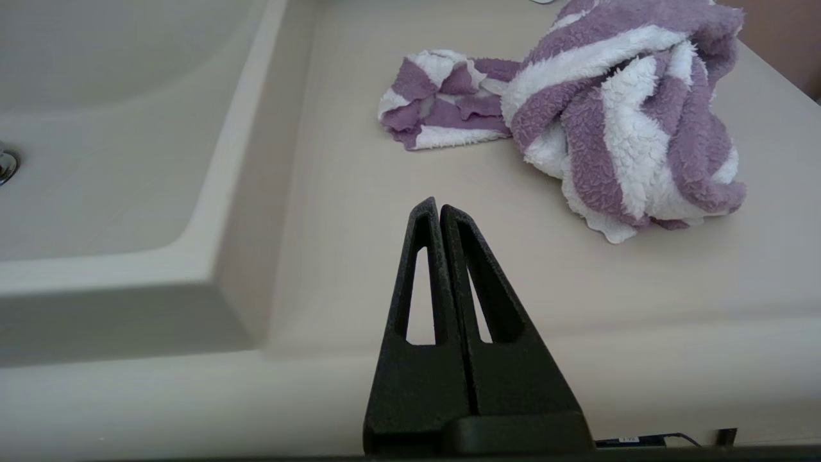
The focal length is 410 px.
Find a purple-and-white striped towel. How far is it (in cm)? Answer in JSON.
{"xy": [600, 104], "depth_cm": 20.0}
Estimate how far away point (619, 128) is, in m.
0.191
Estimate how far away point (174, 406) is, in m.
0.176
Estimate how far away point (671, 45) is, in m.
0.208
